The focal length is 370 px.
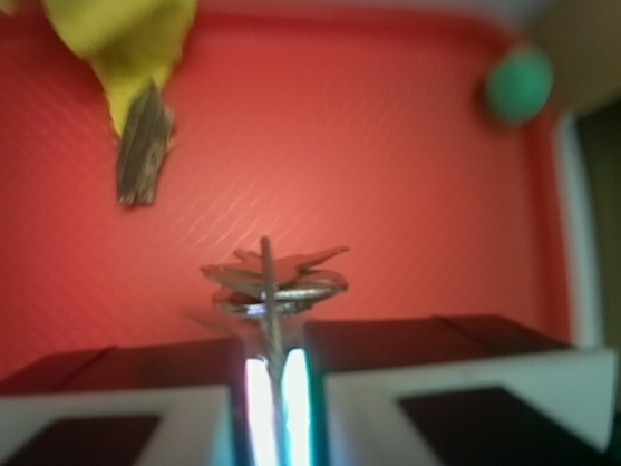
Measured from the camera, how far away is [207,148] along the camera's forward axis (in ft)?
0.691

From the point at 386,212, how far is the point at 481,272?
76 mm

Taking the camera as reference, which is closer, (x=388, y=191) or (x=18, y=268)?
(x=18, y=268)

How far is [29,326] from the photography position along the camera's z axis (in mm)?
176

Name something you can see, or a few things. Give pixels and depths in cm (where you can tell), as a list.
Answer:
- green ball (520, 84): 22.1 cm
- red tray (387, 156): 23.9 cm
- silver keys (273, 279)

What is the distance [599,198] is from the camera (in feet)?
0.841

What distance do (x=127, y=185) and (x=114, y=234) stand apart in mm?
28

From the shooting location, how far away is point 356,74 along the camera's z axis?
0.239m

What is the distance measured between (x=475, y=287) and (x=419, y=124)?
0.112 metres

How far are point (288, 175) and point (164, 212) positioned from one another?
0.075 metres

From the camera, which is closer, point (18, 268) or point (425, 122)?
point (18, 268)

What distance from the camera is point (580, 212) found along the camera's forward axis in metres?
0.257

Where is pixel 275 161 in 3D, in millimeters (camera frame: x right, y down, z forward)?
(-20, -43, 220)

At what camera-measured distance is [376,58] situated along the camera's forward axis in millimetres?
243

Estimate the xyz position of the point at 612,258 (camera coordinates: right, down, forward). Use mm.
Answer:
(209, 17, 251)

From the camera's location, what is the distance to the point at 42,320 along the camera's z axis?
178 mm

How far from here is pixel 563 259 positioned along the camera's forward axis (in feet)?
0.777
